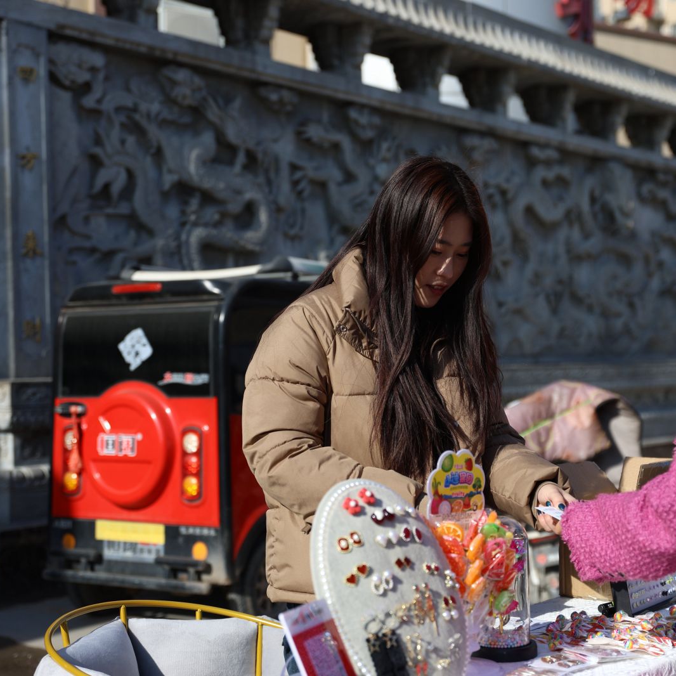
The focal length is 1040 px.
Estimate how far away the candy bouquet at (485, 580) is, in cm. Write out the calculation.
Edge pixels: (476, 511), (476, 651)
Actual size ≈ 28.4 cm
Size in pixels = 651 − 511 = 140 px
Depth = focal length × actual size / size in pixels = 1040 × 28.4 / 140 = 211.0 cm
